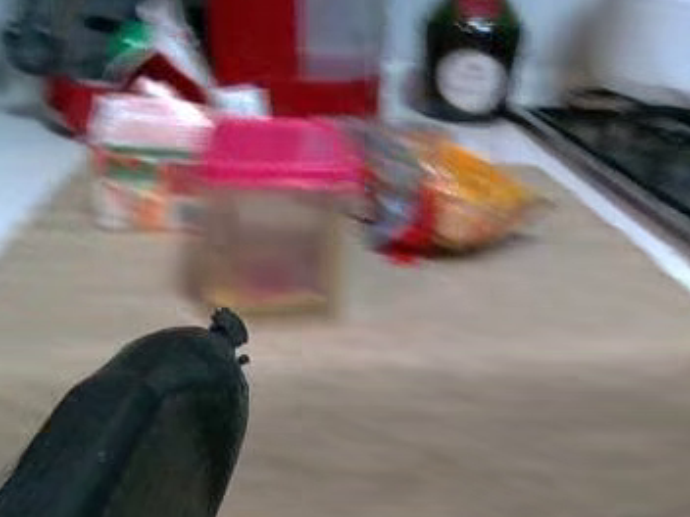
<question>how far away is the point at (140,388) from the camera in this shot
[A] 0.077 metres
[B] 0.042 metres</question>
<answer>A</answer>
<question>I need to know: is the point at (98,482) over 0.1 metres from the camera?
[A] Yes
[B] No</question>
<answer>B</answer>
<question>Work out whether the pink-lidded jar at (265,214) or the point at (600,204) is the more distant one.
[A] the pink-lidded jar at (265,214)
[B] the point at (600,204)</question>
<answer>B</answer>
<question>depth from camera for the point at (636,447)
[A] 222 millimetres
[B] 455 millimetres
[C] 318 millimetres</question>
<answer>C</answer>
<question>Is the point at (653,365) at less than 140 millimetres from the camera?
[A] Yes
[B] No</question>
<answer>B</answer>
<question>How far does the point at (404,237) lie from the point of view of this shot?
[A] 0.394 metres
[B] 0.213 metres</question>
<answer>A</answer>
